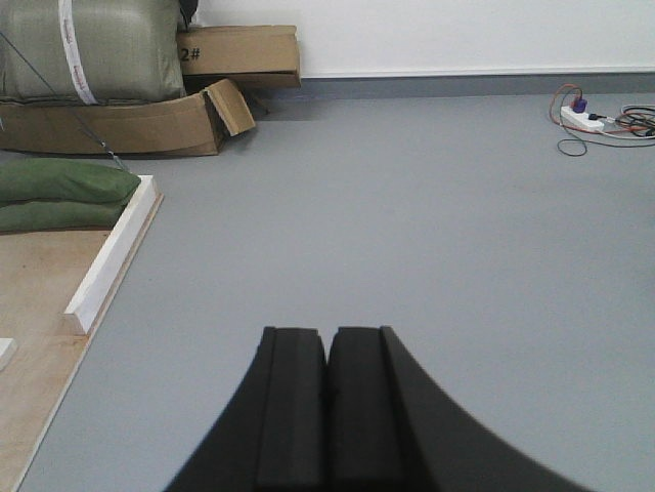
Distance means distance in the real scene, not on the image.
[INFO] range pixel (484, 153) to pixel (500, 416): 4.0 feet
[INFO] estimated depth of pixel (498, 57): 8.0 feet
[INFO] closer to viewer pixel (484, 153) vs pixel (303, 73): pixel (484, 153)
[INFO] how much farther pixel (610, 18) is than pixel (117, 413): 3.9 feet
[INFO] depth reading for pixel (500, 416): 3.6 feet
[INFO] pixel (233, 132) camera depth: 6.7 feet
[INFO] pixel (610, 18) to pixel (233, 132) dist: 5.8 feet
